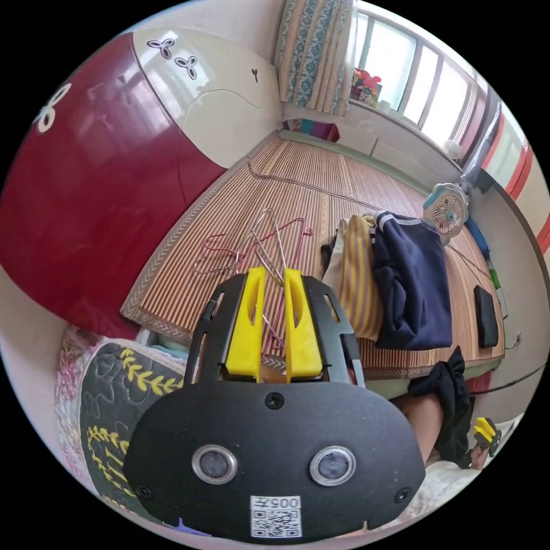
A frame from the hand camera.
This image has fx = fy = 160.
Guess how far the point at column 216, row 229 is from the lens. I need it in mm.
approximately 447mm
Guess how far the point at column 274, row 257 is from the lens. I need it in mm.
approximately 456mm
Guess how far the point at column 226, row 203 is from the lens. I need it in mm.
approximately 497mm
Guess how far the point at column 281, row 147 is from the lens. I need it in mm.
approximately 909mm
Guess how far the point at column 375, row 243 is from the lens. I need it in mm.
approximately 288mm
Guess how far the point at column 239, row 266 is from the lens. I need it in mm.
approximately 419mm
